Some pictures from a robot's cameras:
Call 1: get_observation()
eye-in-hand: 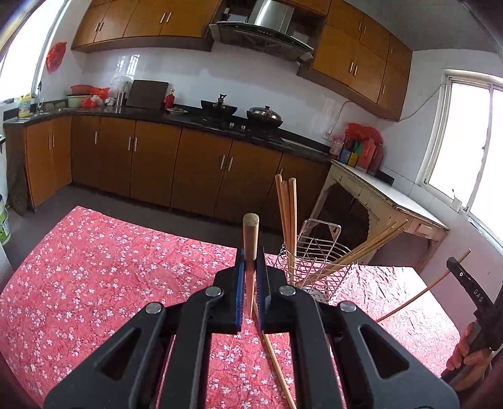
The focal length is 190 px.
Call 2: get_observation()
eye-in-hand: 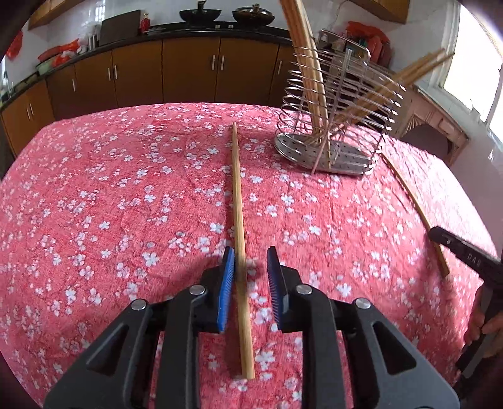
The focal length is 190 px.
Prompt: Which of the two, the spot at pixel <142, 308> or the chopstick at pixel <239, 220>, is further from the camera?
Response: The chopstick at pixel <239, 220>

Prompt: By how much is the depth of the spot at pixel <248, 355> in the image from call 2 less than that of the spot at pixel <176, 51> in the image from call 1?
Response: 1.26 m

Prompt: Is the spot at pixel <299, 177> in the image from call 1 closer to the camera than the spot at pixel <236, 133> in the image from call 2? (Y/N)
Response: N

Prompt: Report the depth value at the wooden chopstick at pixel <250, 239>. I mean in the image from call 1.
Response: 0.11 m

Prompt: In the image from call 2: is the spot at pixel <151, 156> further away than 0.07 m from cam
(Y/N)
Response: Y

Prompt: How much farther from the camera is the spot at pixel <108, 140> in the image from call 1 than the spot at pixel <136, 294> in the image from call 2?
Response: 1.07 m

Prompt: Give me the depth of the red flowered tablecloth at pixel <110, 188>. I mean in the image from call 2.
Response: 0.15 m

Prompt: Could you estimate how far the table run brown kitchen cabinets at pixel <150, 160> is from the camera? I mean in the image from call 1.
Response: 1.30 m

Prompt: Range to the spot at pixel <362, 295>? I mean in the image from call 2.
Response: 0.12 m

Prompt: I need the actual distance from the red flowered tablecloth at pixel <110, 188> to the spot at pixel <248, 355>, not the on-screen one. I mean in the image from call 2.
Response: 0.18 m

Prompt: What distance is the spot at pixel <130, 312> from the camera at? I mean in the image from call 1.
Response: 0.22 m

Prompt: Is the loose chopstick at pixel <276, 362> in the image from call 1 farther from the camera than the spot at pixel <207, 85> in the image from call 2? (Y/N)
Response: N

